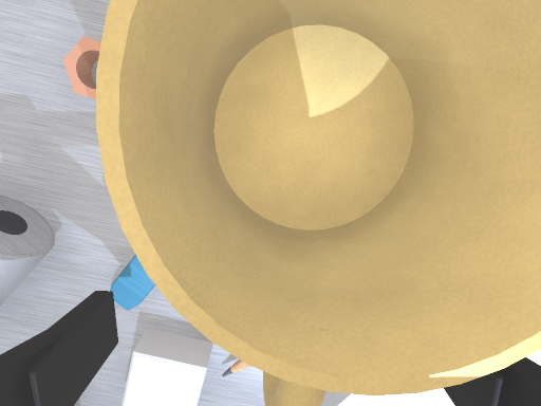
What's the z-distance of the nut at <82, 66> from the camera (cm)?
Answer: 11.4 centimetres.
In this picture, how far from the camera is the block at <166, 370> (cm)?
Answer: 12.9 centimetres.
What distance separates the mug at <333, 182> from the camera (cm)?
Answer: 12.7 centimetres.
